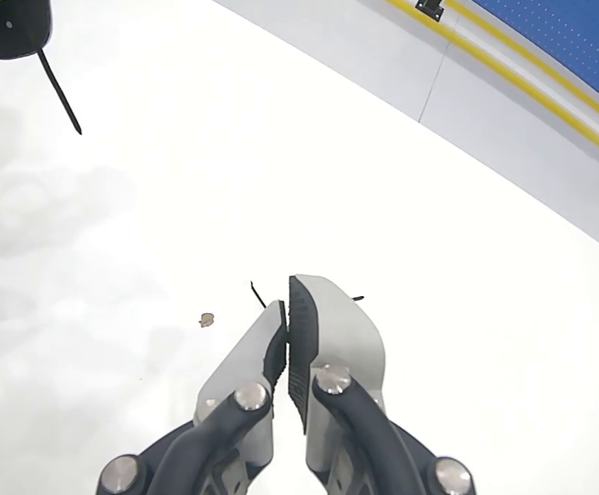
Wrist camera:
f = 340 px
Note to self: check how much farther point (411, 257) is from the camera than the thin black strip at (255, 293).
Answer: The extra depth of point (411, 257) over the thin black strip at (255, 293) is 6.9 centimeters.
What's the length of the vector from the thin black strip at (255, 293) to point (429, 356)?
Answer: The straight-line distance between the thin black strip at (255, 293) and point (429, 356) is 18.1 centimeters.
Distance of point (151, 278) relative to point (411, 257)?
Answer: The actual distance between point (411, 257) and point (151, 278) is close to 25.9 centimeters.
